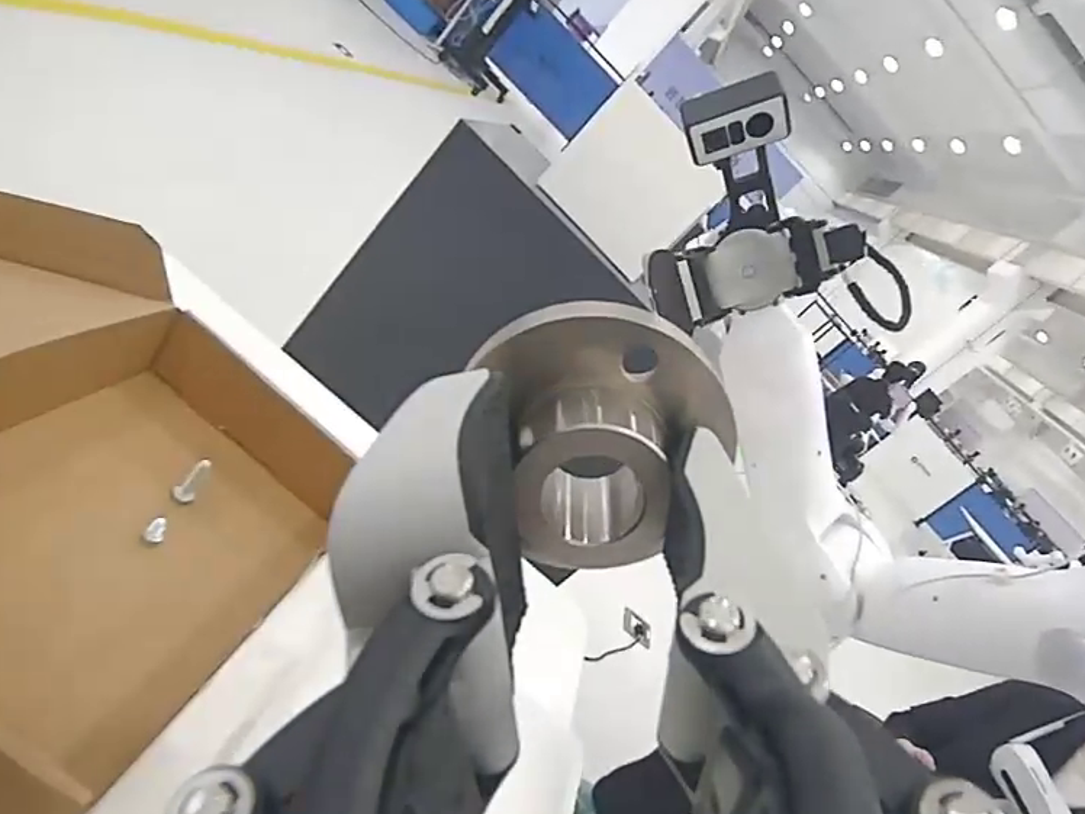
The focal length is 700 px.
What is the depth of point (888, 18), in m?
6.737
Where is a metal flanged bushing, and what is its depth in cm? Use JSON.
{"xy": [604, 383], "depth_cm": 13.3}
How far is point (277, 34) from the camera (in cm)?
360.0
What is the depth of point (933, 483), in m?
6.127
